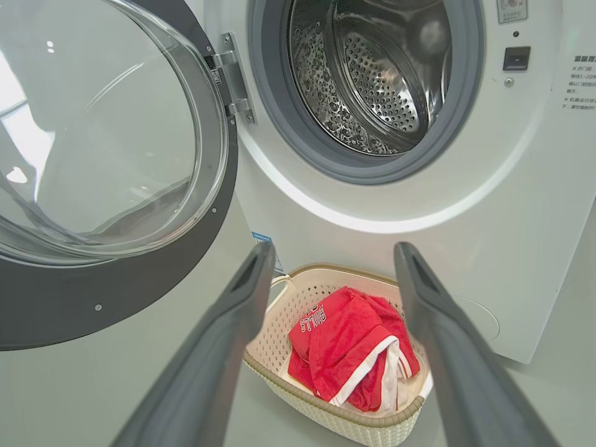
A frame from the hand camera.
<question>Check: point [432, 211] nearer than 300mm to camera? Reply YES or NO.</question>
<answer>NO.</answer>
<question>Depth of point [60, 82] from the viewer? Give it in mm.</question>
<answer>The depth is 381mm.</answer>
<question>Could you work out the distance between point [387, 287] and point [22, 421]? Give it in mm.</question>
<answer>About 766mm.</answer>
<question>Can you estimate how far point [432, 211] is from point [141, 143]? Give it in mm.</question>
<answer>424mm</answer>
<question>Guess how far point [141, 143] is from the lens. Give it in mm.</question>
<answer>Looks like 454mm.</answer>
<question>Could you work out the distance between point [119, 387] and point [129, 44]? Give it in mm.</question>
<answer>Best guess: 612mm.</answer>
